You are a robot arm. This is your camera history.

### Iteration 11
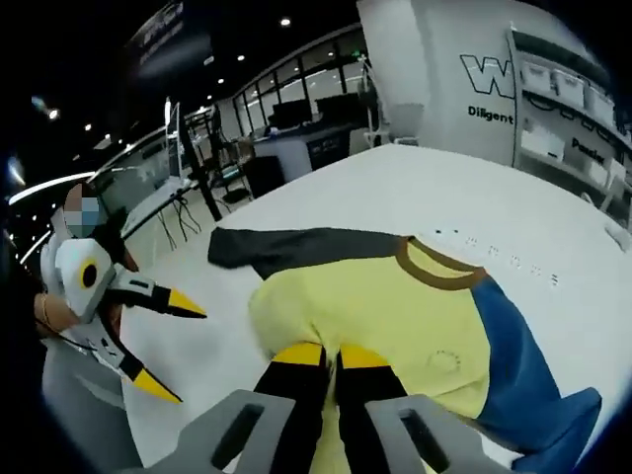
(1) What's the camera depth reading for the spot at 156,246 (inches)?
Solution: Around 90 in.
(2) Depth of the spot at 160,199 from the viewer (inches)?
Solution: Depth: 18 in.
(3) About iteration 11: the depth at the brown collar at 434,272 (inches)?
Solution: It's roughly 10 in from the lens.

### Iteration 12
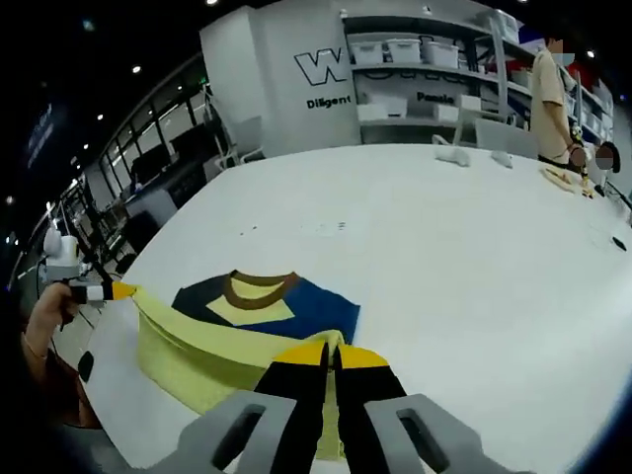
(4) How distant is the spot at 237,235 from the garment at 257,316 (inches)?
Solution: It comes to 10 in.
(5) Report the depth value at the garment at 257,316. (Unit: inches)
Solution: I'd say 11 in.

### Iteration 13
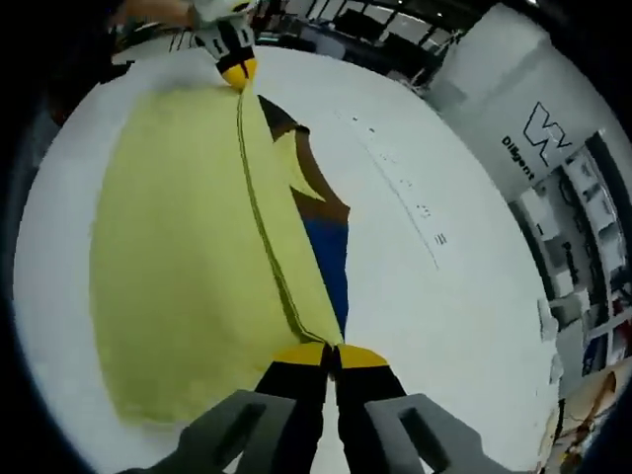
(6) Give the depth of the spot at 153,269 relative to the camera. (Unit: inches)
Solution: Its depth is about 4 in.
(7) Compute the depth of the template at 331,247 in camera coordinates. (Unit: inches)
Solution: I'd say 6 in.
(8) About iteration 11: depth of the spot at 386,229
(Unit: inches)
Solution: Somewhere near 14 in.
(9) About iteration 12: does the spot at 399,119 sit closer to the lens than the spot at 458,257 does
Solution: No
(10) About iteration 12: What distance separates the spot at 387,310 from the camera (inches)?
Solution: Its depth is about 10 in.
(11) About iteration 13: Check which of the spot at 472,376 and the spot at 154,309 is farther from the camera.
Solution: The spot at 472,376, I'd say.
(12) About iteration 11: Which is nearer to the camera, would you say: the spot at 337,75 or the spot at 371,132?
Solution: Should be the spot at 371,132.
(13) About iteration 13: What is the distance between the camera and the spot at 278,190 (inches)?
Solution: It's 6 in away.
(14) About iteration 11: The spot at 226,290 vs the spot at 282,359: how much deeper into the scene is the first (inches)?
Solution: by 9 in
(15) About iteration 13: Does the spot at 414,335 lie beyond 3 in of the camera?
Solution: Yes
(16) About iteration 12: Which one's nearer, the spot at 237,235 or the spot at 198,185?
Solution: The spot at 237,235 is the nearer one.
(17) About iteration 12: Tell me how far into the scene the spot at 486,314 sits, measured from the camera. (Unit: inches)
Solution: That's 8 in.
